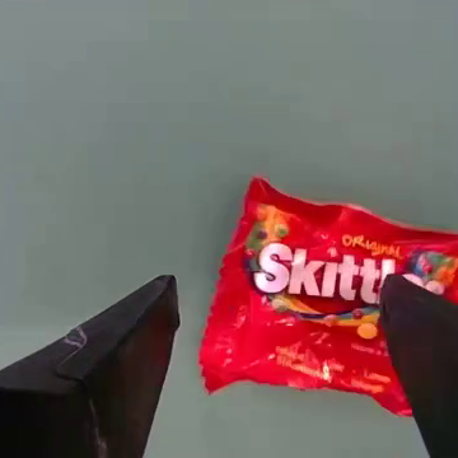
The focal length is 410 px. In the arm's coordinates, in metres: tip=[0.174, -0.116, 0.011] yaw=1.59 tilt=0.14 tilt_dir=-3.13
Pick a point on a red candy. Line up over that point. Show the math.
Red candy: pixel (293, 332)
Going straight down, the gripper lands at: (281, 275)
Error right in the image ≈ 0.004 m
Error up in the image ≈ -0.019 m
Image right, in the arm's axes = (cos(yaw), sin(yaw)) = (cos(1.59), sin(1.59)) = (-0.019, 1.000)
Image up, in the arm's axes = (-sin(yaw), cos(yaw)) = (-1.000, -0.019)
Move = error right × image right + error up × image up = 0.004 × (-0.019, 1.000) + (-0.019) × (-1.000, -0.019) = (0.019, 0.004) m
Goal = tip + move = (0.174, -0.116) + (0.019, 0.004) = (0.193, -0.112) m
Length of the move = √(0.019² + 0.004²) = 0.019 m
Lined up to begin with (within 0.02 m)? 0.019 < 0.02, so yes
